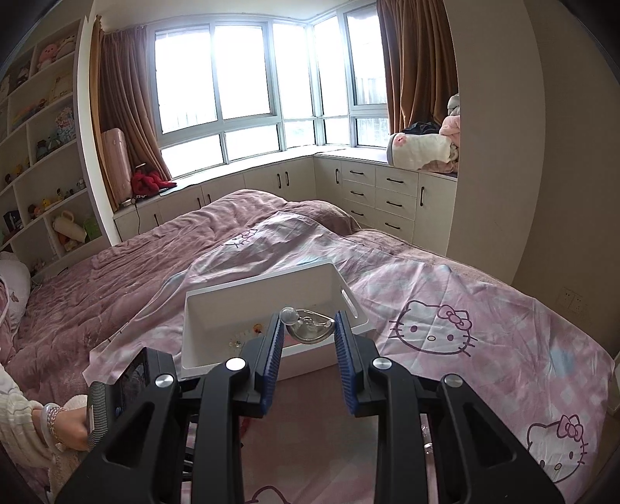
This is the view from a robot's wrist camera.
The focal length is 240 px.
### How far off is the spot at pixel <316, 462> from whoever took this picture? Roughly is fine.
0.2 m.

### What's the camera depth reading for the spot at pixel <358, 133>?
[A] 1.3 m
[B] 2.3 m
B

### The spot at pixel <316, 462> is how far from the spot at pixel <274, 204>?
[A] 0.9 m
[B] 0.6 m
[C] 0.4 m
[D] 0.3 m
A

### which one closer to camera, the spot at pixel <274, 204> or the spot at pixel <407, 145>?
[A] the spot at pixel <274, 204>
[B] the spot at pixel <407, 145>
A

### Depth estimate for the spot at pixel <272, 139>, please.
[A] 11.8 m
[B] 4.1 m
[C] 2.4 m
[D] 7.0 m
C

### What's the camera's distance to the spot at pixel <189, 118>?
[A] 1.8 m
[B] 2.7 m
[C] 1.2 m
A

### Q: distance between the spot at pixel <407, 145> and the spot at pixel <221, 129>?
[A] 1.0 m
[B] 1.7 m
B

